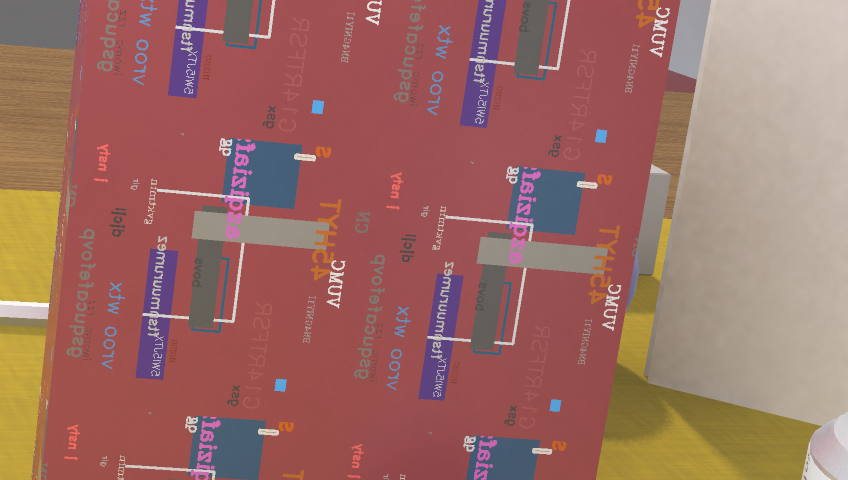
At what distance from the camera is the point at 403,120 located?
58.2 centimetres

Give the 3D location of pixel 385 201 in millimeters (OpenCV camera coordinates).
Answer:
(-11, -11, 588)

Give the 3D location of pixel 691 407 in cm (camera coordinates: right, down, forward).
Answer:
(10.2, 6.4, 81.1)

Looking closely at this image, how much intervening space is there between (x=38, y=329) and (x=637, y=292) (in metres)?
0.292

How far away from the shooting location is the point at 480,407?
61.1cm

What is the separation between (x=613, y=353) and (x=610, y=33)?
0.308 feet

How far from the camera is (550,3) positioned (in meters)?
0.580

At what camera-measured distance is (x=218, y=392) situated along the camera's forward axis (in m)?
0.595

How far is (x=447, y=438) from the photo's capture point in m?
0.612

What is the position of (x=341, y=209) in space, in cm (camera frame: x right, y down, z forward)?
(-2.3, -0.8, 58.6)

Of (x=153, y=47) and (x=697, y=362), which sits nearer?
(x=153, y=47)

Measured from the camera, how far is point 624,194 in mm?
600

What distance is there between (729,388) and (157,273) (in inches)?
12.20

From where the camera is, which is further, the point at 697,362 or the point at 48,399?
the point at 697,362

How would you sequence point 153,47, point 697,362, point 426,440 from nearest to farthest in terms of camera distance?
point 153,47
point 426,440
point 697,362

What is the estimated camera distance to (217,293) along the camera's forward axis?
58.7 centimetres

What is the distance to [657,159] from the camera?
4852 mm

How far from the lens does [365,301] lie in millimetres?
595

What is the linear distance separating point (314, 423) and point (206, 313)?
0.150ft

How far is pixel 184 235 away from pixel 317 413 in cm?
6.5

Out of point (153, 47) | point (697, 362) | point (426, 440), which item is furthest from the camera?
point (697, 362)

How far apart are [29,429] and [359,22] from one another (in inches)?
7.98
